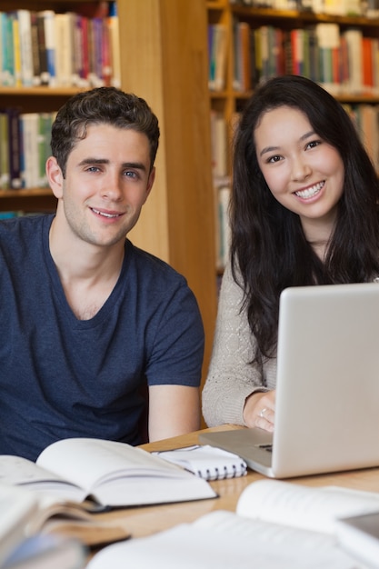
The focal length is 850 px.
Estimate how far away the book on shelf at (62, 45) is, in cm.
332.0
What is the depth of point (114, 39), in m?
3.389
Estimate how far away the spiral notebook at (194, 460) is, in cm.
125.1
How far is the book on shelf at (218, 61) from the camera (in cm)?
362.5
